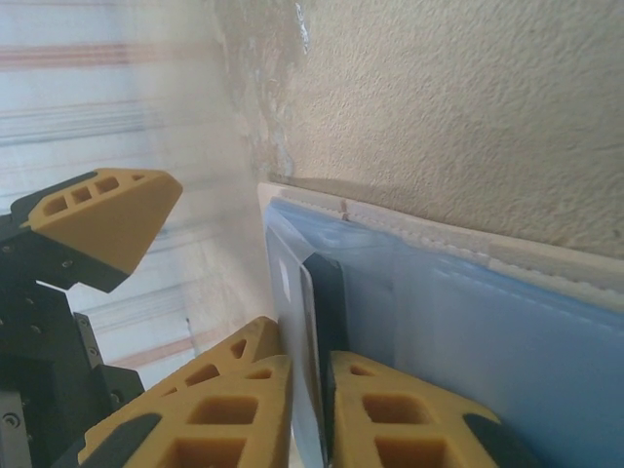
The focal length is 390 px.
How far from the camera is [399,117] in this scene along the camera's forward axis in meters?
0.074

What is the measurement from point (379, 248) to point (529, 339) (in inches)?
1.48

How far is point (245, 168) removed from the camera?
0.558 feet

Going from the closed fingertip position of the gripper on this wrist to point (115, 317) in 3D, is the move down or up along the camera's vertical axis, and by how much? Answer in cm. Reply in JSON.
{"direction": "down", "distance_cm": 11.8}

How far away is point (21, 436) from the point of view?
12.9cm

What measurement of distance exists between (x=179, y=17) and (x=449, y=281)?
0.218 metres

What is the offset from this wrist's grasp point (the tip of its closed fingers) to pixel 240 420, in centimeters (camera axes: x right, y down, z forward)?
(-1.4, 0.2, -2.1)

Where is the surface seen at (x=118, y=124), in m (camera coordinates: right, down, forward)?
(-0.315, -0.177, 0.629)

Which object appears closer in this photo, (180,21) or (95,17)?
(180,21)

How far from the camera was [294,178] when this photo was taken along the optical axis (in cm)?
12.6

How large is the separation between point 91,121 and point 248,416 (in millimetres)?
672

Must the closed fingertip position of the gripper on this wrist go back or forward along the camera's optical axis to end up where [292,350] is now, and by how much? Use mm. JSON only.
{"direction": "forward", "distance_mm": 22}

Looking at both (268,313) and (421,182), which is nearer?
(421,182)

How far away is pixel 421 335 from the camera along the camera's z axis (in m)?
0.080

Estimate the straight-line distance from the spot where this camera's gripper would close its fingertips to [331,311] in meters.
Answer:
0.016

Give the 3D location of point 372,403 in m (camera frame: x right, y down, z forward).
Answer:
(0.012, 0.032, 0.072)

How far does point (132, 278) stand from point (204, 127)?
54.1 cm

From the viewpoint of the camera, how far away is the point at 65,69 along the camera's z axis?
23.08 inches

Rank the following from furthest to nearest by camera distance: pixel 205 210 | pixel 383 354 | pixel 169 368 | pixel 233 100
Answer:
pixel 169 368 > pixel 205 210 > pixel 233 100 > pixel 383 354

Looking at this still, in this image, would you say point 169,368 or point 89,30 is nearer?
point 89,30

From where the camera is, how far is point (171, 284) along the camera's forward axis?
2.334ft

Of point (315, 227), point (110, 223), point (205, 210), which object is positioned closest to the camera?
point (315, 227)

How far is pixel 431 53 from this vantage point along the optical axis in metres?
0.064

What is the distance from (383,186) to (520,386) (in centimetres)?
4.5

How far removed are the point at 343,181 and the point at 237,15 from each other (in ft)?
0.272

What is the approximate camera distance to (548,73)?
0.048 metres

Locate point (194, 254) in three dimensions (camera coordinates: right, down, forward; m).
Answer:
(-0.117, 0.024, 0.390)
